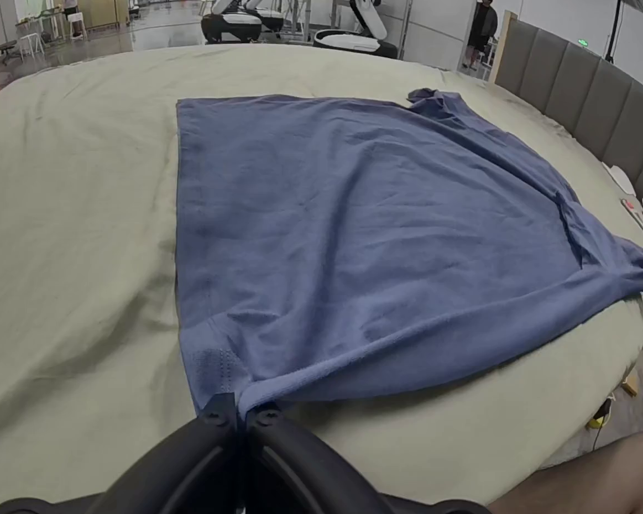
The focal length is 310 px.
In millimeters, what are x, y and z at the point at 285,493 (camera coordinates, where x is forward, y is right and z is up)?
(71, -6, -65)

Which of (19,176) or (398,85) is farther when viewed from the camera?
(398,85)

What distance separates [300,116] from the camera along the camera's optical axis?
16.31 inches

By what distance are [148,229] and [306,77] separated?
1.738ft

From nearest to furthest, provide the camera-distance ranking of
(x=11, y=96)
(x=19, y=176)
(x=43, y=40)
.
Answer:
(x=19, y=176), (x=11, y=96), (x=43, y=40)

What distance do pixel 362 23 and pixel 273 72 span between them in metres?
2.451

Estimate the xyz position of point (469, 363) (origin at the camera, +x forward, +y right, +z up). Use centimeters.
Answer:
(18.8, 10.0, -6.7)

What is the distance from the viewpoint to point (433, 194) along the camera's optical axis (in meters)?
0.324

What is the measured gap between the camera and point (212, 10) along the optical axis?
2.868 metres

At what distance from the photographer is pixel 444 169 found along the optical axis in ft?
1.190

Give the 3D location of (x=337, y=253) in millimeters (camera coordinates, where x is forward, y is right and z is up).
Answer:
(235, 12, 3)

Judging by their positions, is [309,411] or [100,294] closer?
[309,411]

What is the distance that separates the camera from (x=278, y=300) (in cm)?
19.4

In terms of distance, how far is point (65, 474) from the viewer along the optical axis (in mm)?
91

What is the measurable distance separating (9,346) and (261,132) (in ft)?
1.119

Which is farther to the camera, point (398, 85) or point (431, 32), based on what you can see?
point (431, 32)

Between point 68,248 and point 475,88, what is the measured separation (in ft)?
4.093

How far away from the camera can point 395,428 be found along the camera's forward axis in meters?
0.158

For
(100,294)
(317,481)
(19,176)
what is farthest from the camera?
(19,176)

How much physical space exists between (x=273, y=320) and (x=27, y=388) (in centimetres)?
15.3

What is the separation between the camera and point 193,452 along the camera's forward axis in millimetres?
69

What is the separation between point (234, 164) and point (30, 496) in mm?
312

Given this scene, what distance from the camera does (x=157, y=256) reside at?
0.652ft
